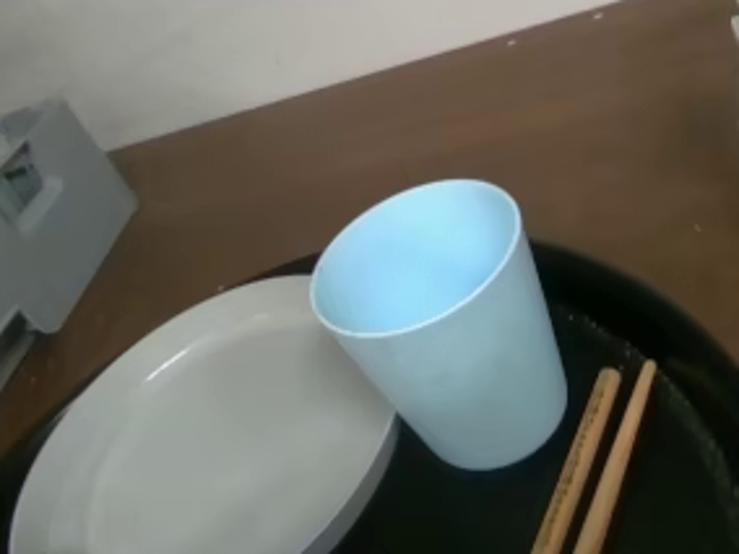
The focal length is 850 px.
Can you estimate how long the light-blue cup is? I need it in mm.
about 101 millimetres

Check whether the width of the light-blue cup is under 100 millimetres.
yes

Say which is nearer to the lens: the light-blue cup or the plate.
the light-blue cup

